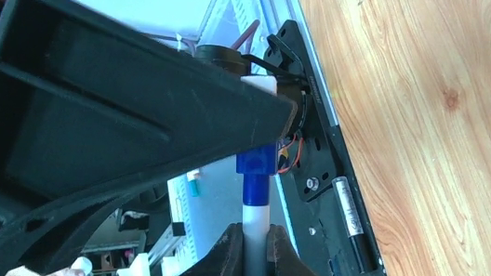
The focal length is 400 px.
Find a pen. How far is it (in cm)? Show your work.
Position in the image: (366, 266)
Opposite edges: (338, 178), (368, 271)
Size in pixels = √((368 - 338)² + (271 - 178)²) = 98 px
Actual size ≈ 8.9 cm
Distance from the camera = focal length × actual size / size in pixels = 400 × 8.9 / 98 = 36.3 cm
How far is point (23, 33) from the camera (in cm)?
10.0
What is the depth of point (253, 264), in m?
0.104
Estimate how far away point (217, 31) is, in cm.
64.9
